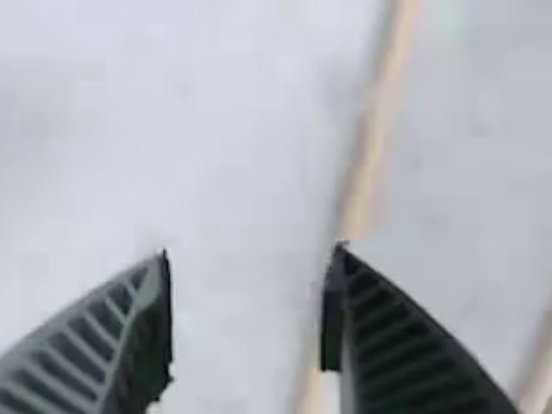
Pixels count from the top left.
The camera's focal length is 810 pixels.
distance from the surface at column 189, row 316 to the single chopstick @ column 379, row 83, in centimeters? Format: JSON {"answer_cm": 9}
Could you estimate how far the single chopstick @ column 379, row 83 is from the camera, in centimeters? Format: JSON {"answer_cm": 23}
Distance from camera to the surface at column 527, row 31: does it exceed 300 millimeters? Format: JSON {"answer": false}
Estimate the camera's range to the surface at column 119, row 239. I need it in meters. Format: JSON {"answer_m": 0.25}
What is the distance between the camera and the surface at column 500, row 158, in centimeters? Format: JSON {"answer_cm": 23}
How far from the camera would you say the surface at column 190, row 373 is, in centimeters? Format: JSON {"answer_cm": 25}
